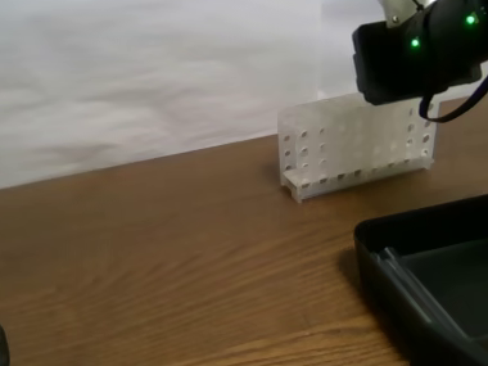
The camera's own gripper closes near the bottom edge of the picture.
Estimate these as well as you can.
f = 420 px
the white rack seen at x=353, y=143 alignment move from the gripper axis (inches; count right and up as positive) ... (5.5, -3.2)
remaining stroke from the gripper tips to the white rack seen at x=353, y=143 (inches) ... 14.9
